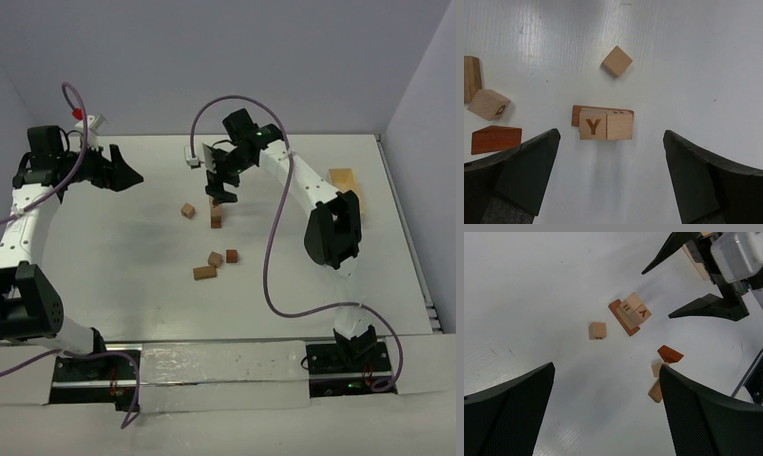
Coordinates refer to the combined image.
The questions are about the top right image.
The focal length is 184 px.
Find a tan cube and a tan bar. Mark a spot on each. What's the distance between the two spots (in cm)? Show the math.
Tan cube: pixel (488, 104), depth: about 22.9 cm
Tan bar: pixel (472, 78), depth: about 23.7 cm
Difference in the image plane: about 4.3 cm
Depth difference = 23.7 - 22.9 = 0.8 cm
Straight-line distance = sqrt(difference in the image plane^2 + depth difference^2) = sqrt(4.3^2 + 0.8^2) = 4.4 cm
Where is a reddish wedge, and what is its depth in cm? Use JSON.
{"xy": [495, 139], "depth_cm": 24.0}
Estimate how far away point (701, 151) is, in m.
0.097
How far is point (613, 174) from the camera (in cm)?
29.5
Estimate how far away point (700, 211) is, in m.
0.083
